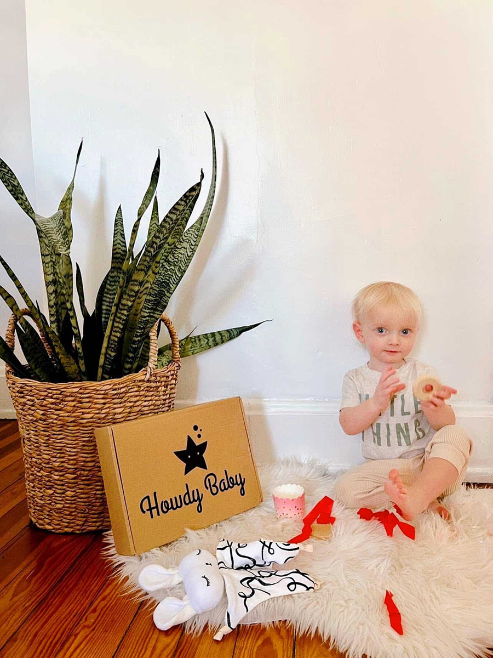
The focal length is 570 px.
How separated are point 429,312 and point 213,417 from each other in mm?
716

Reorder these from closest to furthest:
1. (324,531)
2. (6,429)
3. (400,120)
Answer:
(324,531)
(400,120)
(6,429)

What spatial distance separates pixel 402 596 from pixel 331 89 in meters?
1.31

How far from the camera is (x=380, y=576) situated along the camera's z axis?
1113 millimetres

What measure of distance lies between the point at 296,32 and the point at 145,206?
70cm

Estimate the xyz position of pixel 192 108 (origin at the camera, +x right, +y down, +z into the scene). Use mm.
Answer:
(-159, -649, 1675)

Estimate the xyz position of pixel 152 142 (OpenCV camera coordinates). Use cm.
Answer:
(-28, -56, 170)

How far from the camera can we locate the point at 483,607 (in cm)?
102

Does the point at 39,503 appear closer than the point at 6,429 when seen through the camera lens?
Yes

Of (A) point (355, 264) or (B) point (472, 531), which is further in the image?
(A) point (355, 264)

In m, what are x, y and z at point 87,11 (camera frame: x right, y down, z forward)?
(-0.47, -0.93, 1.67)

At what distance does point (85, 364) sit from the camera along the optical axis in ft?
4.58

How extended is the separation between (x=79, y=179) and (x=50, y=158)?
4.3 inches

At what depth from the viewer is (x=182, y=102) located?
168 cm

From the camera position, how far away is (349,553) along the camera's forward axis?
1.19m

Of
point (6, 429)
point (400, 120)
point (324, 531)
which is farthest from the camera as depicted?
point (6, 429)

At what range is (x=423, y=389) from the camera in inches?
57.1

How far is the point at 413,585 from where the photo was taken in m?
1.08

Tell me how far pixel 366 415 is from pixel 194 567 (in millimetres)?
606

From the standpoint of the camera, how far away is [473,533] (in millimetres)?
1286

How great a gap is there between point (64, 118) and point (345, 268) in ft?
3.14

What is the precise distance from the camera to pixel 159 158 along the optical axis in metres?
1.44

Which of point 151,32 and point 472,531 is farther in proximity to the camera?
point 151,32
